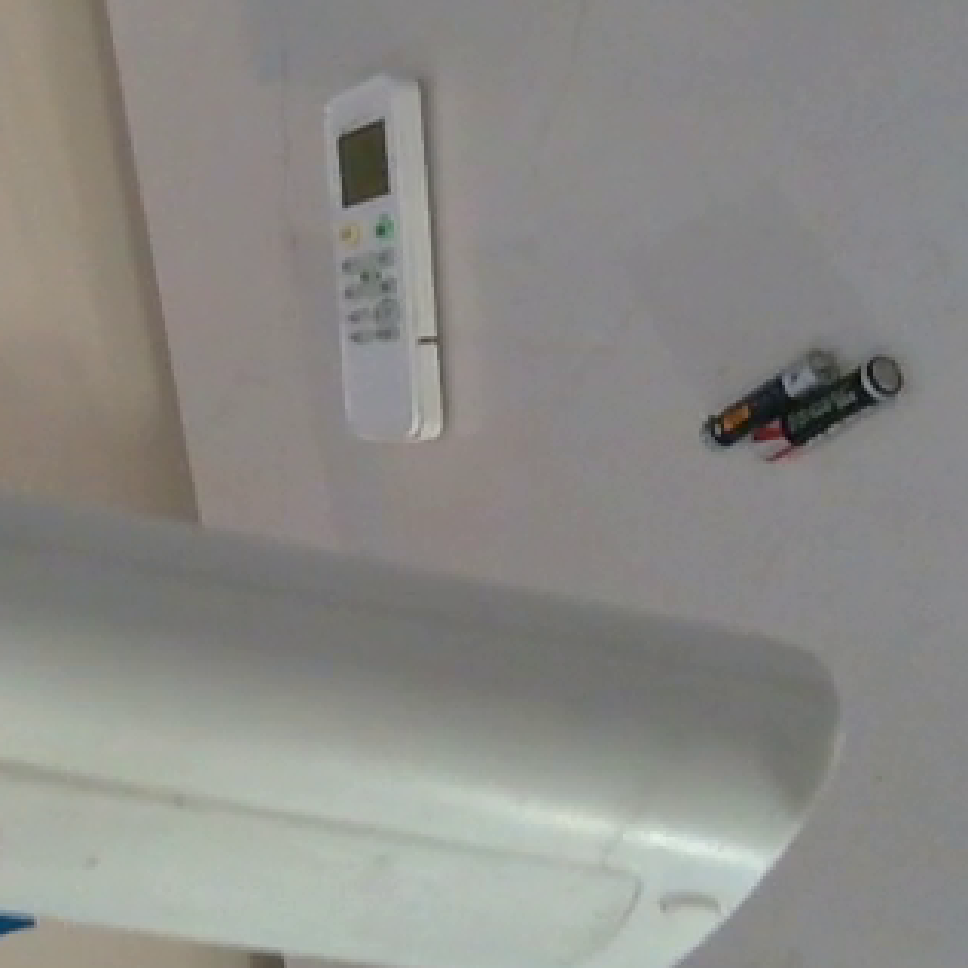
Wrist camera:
the white remote control at (374, 123) major axis length: 13.2 cm
measured distance the battery at (767, 401) to the white remote control at (374, 123): 21.2 cm
the battery at (767, 401) vs the white remote control at (374, 123) farther: The white remote control
